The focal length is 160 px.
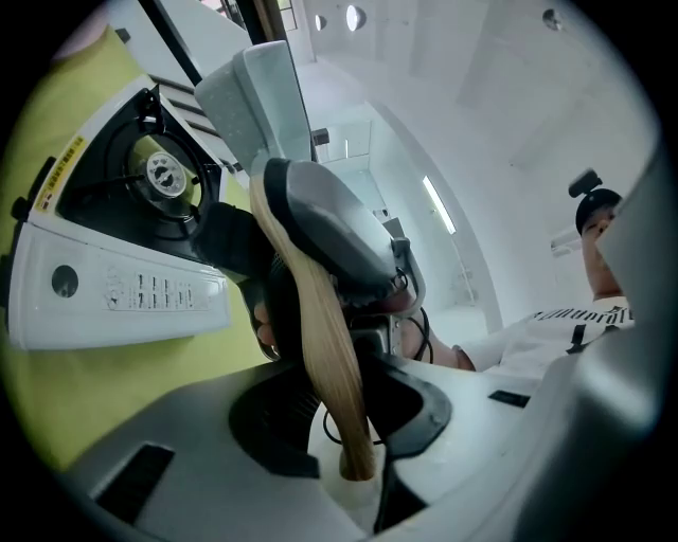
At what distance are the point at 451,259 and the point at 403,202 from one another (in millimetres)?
1679

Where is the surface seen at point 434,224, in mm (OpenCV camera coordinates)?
(2080, -983, 3098)

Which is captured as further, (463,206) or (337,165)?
(337,165)

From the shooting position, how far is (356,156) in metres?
3.437

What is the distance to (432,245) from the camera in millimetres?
3179

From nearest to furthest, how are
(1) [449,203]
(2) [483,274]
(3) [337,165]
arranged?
(2) [483,274] < (1) [449,203] < (3) [337,165]

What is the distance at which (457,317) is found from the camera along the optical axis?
7.857 ft

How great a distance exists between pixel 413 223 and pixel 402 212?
0.375m

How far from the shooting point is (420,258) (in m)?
3.209

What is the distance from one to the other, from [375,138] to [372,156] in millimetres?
483

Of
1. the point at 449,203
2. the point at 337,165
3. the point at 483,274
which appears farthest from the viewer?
the point at 337,165

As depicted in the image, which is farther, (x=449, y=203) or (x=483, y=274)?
(x=449, y=203)

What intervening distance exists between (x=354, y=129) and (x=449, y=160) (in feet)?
8.409

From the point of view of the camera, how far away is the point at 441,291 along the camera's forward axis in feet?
9.996

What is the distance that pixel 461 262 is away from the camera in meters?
2.520

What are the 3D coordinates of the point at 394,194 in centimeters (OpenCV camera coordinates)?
(131.4, -179.5, 345.4)

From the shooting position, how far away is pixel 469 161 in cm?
129.1

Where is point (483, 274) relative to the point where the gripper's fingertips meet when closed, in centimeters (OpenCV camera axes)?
(128.6, -1.2, 103.4)

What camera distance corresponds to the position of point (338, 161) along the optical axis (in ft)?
11.255

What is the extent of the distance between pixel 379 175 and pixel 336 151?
3.941 feet

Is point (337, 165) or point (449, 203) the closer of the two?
point (449, 203)

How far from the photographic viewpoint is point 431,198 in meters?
2.776

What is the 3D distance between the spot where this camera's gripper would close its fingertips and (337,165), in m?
4.301

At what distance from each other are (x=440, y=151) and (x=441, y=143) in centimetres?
18.1

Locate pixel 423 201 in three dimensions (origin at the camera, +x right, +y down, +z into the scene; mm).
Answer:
(1912, -1558, 3223)
